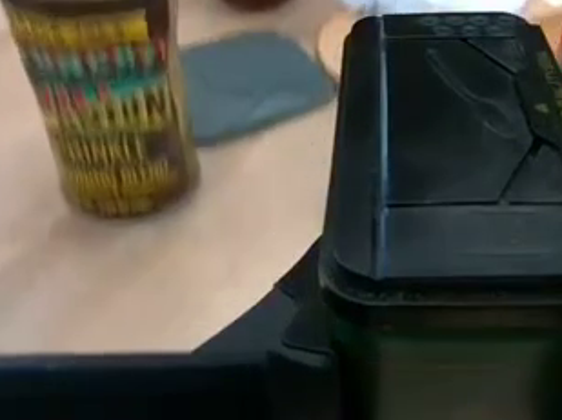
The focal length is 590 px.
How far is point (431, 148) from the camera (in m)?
0.073
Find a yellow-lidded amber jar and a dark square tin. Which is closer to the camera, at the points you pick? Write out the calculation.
Yellow-lidded amber jar: pixel (95, 40), depth ≈ 16.2 cm
Dark square tin: pixel (484, 157), depth ≈ 7.3 cm
Depths: 7.3 < 16.2
Answer: dark square tin
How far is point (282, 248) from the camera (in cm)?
21.7
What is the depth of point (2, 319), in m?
0.180
